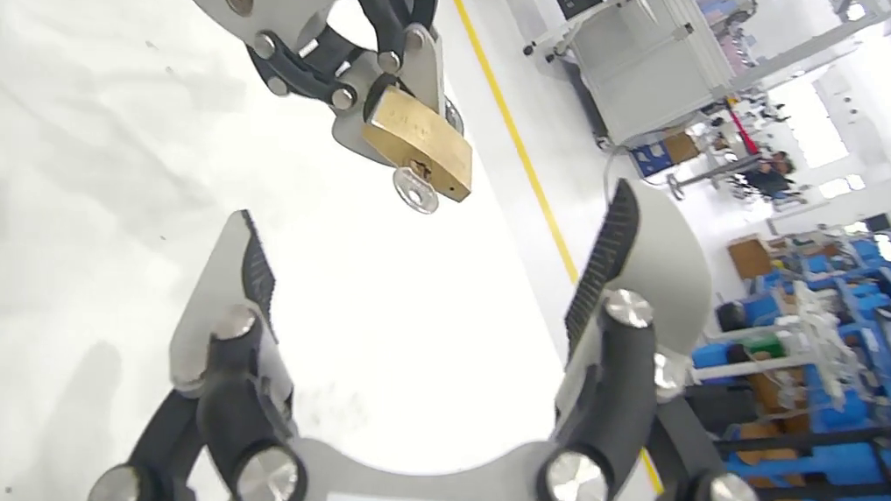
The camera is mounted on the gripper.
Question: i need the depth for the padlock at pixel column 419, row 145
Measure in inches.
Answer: 6.3 in.

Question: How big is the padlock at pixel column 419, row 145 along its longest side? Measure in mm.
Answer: 47 mm.

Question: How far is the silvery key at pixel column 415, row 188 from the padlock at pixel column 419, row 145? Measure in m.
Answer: 0.020 m.

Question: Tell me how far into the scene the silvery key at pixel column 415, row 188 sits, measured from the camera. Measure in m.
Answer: 0.173 m.

